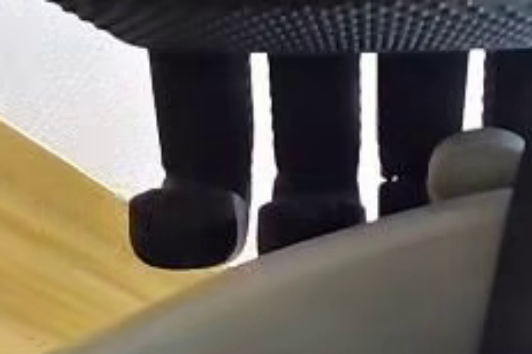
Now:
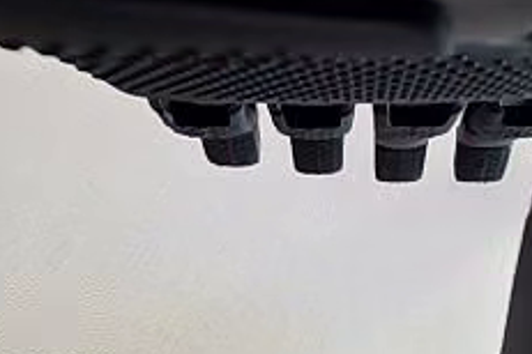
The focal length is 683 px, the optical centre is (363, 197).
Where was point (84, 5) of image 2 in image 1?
on the gripper
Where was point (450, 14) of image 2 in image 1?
on the gripper
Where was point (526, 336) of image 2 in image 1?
on the gripper
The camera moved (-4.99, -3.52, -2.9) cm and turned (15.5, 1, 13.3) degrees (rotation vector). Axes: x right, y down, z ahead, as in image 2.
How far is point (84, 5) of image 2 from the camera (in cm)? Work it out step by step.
Match in image 1: it moves with the camera, so can't triangulate
Depth ≈ 5.7 cm
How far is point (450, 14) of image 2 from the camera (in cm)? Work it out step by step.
Match in image 1: it moves with the camera, so can't triangulate
Depth ≈ 5.7 cm
